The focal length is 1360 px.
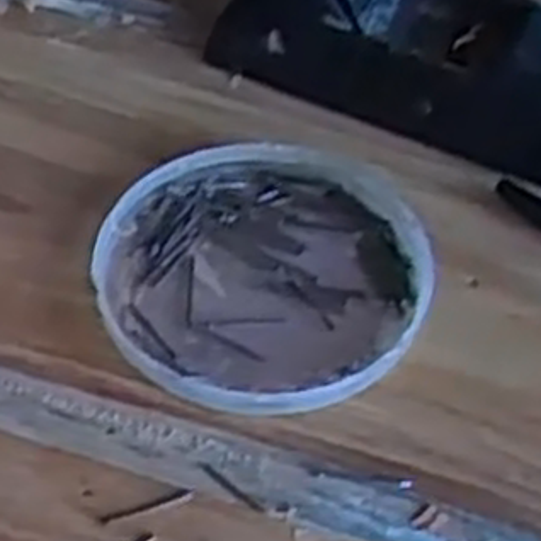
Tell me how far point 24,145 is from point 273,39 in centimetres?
11.0

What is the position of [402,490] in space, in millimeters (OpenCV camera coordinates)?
(45, 74, 458)

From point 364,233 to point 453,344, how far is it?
0.059 m

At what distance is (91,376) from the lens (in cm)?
48.1

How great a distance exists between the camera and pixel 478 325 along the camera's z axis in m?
0.508

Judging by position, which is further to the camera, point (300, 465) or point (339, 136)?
point (339, 136)

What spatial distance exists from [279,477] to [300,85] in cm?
18.9

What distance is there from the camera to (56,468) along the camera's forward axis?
18.04 inches

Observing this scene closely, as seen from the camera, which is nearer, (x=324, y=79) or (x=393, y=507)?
(x=393, y=507)

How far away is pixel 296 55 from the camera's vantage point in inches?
22.48

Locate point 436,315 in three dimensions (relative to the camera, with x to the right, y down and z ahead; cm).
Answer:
(6.1, 1.7, 50.7)

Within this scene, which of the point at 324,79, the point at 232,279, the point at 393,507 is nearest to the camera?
the point at 393,507

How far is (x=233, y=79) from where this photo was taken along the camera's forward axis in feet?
1.927

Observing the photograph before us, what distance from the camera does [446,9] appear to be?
1.884ft

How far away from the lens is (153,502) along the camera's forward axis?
0.449 m

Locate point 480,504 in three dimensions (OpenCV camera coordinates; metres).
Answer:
(0.071, 0.079, 0.458)

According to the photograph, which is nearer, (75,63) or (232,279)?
(232,279)

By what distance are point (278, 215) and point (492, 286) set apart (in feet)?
0.285

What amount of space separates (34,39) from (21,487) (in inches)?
9.23

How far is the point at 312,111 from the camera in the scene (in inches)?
22.78

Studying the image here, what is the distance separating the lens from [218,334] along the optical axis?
498 mm

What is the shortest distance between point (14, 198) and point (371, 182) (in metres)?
0.143

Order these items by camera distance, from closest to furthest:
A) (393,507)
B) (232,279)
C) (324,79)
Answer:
(393,507), (232,279), (324,79)
